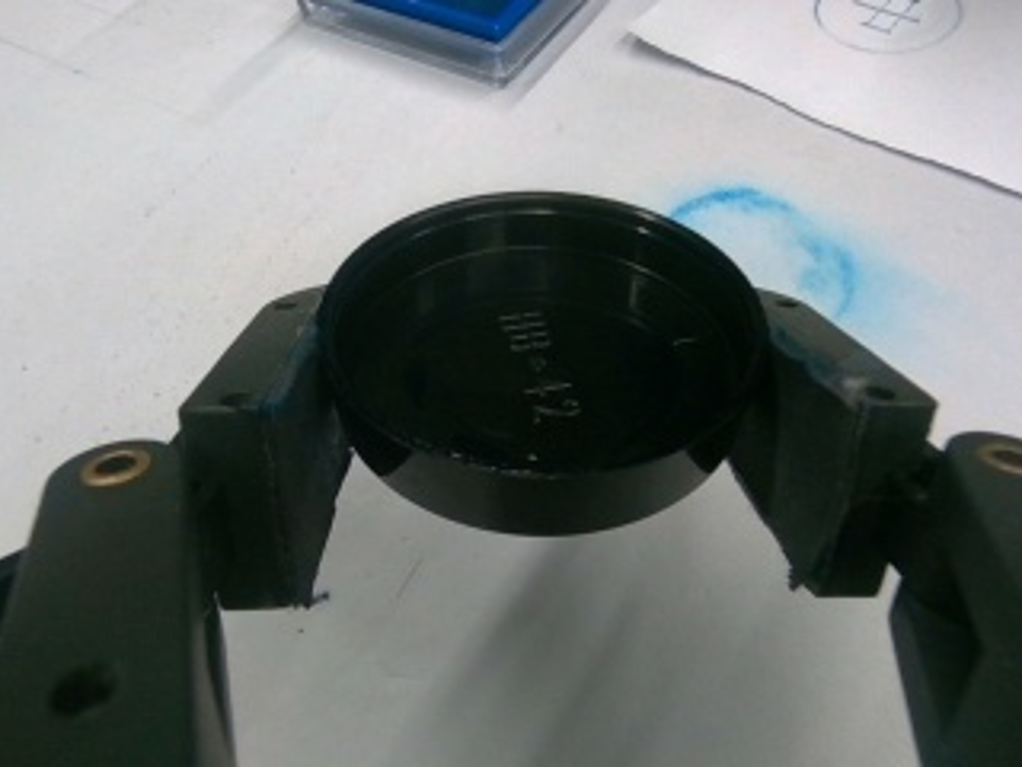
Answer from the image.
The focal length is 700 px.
How far should the jaws open to grab the rigid black cap at 544,359? Tell me briefly. Answer: Just about 0.050 metres.
What is the distance between the camera and the rigid black cap at 544,359? Answer in a sentence. Answer: It's about 0.091 metres away.
